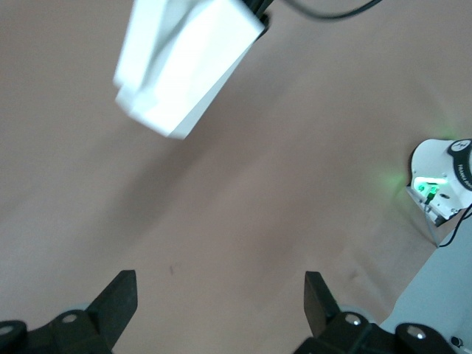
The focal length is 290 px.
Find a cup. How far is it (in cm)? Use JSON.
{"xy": [185, 66], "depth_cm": 25.3}
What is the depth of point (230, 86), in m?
0.632
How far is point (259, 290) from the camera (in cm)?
65.3
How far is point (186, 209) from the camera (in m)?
0.610
